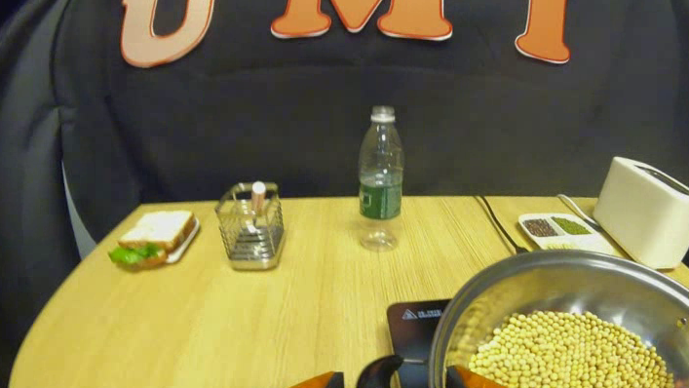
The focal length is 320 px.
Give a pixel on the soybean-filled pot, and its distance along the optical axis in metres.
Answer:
[592,350], 0.163 metres

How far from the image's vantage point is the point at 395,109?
0.650 metres

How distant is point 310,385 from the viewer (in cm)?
11.3

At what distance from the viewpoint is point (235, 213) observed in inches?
16.10

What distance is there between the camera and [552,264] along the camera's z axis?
0.217m

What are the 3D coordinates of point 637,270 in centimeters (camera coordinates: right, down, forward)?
(26.4, 7.1, 18.0)

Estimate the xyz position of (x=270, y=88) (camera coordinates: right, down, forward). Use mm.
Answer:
(-166, -262, 632)

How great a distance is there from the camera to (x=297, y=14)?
54.5cm

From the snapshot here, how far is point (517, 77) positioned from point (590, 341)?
647mm

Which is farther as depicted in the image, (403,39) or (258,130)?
(258,130)

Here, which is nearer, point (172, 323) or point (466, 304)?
point (466, 304)

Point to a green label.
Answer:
(382, 202)

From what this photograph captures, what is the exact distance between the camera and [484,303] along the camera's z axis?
0.660ft

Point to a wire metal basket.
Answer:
[249, 225]

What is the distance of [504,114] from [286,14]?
54.8 centimetres

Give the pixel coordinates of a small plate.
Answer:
(183, 246)

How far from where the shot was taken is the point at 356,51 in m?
0.591

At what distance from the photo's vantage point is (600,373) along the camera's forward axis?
0.447ft

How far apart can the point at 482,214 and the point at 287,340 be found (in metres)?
0.450

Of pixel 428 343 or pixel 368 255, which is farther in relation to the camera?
pixel 368 255

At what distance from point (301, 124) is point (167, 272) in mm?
438
